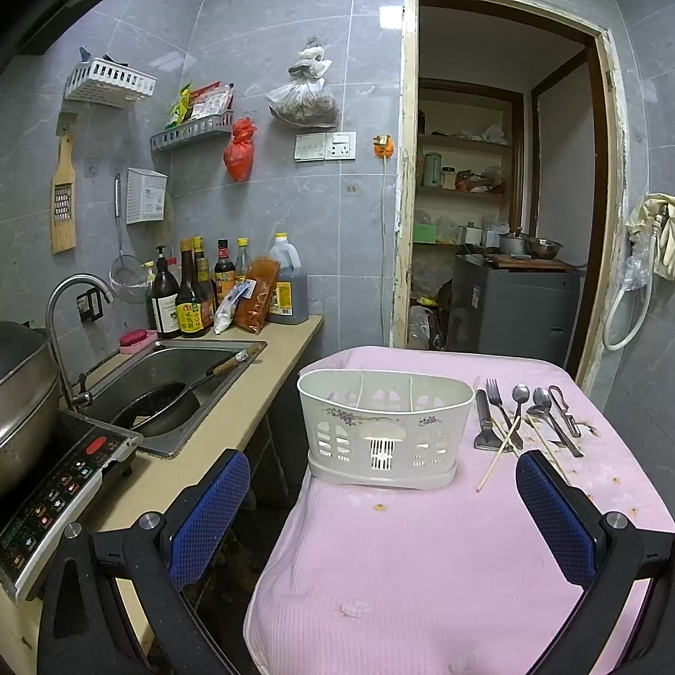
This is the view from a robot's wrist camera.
After flipping this image so top swaps with bottom, is the pink cloth at (446, 580) on the left or right?
1) left
2) right
=> 2
If one arm comes in from the left edge of the photo and another from the right, which arm is farther from the pink cloth at (446, 580), left or right?
1) right
2) left
=> 2
